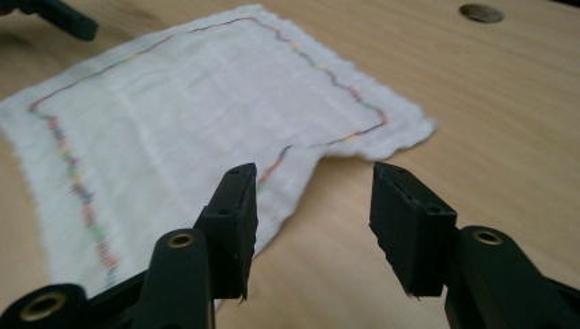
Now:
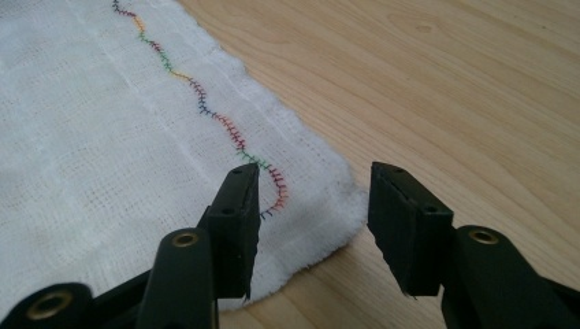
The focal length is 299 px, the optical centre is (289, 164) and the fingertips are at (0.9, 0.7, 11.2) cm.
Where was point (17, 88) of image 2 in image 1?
[235, 71]
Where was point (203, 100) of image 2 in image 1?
[334, 79]
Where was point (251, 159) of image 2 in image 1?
[365, 105]
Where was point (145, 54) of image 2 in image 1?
[299, 58]
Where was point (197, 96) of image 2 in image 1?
[331, 78]
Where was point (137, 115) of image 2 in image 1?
[300, 84]
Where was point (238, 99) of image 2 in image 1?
[354, 79]
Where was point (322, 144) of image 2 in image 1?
[405, 100]
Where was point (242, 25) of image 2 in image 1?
[348, 48]
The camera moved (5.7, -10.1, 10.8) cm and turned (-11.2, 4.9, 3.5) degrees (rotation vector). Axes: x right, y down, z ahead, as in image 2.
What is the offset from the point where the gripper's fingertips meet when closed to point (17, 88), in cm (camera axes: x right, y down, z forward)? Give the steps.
In image 1: (235, 71)
Lens distortion: small
With the camera's turn undone = (235, 71) rotated by (11.2, -4.9, -3.5) degrees = (194, 4)
Parallax in x = 194 − 17 = 177 px
Pixels from centre = 194 − 289 = -95 px
Depth = (focal length × move right − pixels from centre × move ahead) / parallax = (299 × 5.7 − (-95) × 10.8) / 177 = (1704.3 − (-1026)) / 177 = 2730.3 / 177 = 15.4 cm
Right of the camera ≈ -14.2 cm
Down from the camera ≈ -3.9 cm
Offset = (right, down, depth) − fingertips = (-14.2, -3.9, 15.4) − (0.9, 0.7, 11.2) = (-15.1, -4.6, 4.2) cm
If I closed now, would that point be between the fingertips? no
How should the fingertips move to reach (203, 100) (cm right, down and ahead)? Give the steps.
In image 1: (334, 79)
Lens distortion: small
With the camera's turn undone = (334, 79) rotated by (11.2, -4.9, -3.5) degrees = (303, 10)
Parallax in x = 303 − 203 = 100 px
Pixels from centre = 303 − 289 = 14 px
Depth = (focal length × move right − pixels from centre × move ahead) / parallax = (299 × 5.7 − 14 × 10.8) / 100 = (1704.3 − 151.2) / 100 = 1553.1 / 100 = 15.5 cm
Right of the camera = (x − centre x) × depth / focal length = (203 − 289) × 15.5 / 299 = -4.5 cm
Down from the camera = (y − centre y) × depth / focal length = (100 − 164) × 15.5 / 299 = -3.3 cm
Offset = (right, down, depth) − fingertips = (-4.5, -3.3, 15.5) − (0.9, 0.7, 11.2) = (-5.4, -4.0, 4.3) cm
If I closed now, would that point be between the fingertips? no
